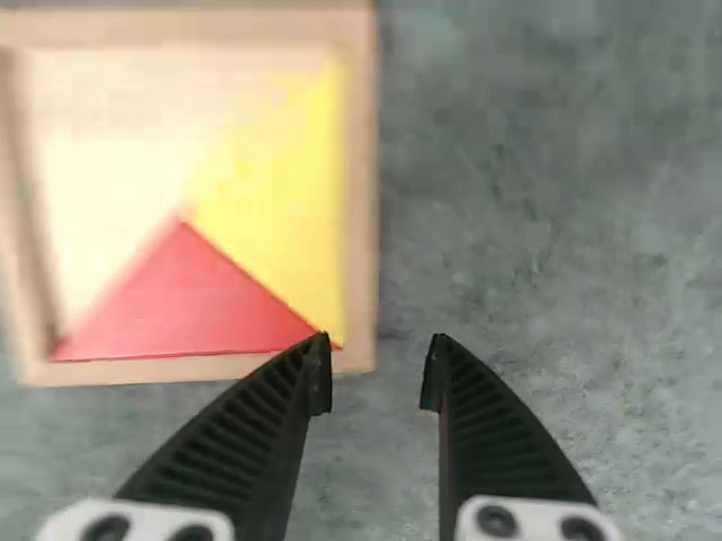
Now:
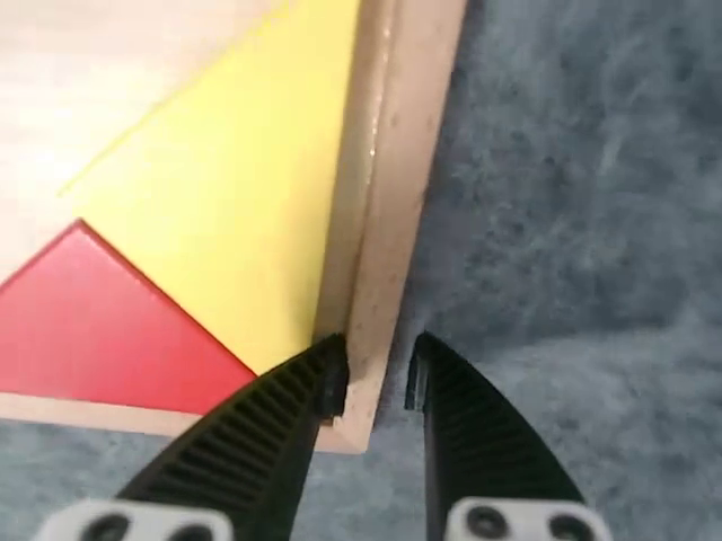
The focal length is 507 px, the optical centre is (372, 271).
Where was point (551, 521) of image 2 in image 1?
on the gripper
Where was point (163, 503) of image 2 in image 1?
on the gripper
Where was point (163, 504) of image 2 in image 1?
on the gripper
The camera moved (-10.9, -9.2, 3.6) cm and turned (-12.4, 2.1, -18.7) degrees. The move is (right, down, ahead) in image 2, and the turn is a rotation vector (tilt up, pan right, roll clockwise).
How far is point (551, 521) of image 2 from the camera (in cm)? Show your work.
Same point in image 1: it moves with the camera, so can't triangulate
Depth by eye ≈ 7.3 cm
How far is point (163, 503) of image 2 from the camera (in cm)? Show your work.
Same point in image 1: it moves with the camera, so can't triangulate
Depth by eye ≈ 7.8 cm
